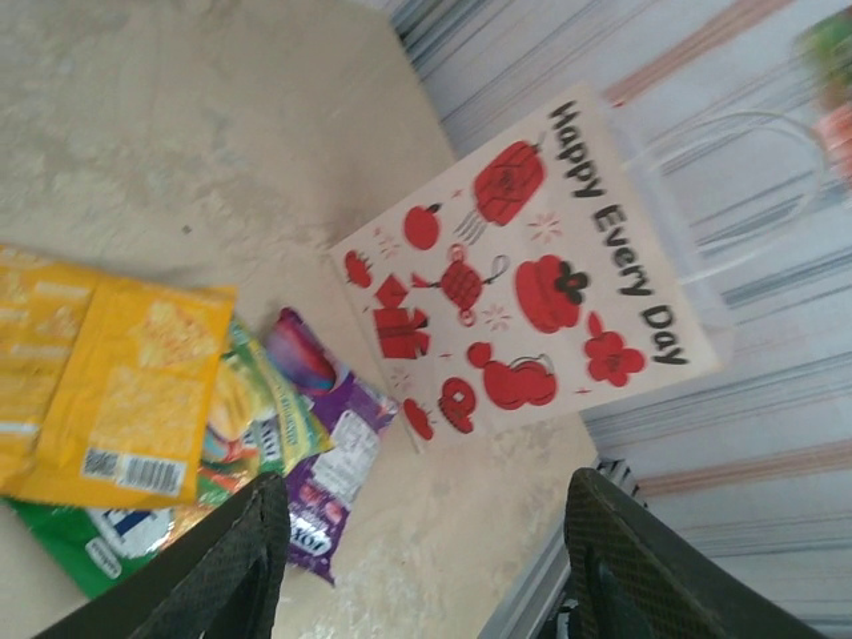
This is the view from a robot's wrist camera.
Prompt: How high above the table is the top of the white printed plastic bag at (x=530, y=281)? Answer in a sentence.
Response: It reaches 0.260 meters.

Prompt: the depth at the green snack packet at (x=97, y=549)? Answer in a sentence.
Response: The green snack packet at (x=97, y=549) sits about 0.266 meters away.

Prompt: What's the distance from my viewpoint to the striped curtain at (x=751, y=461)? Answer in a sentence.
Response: I'd say 0.686 meters.

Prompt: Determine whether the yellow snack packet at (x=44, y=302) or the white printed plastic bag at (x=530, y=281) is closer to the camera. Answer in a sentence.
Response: The yellow snack packet is the nearer one.

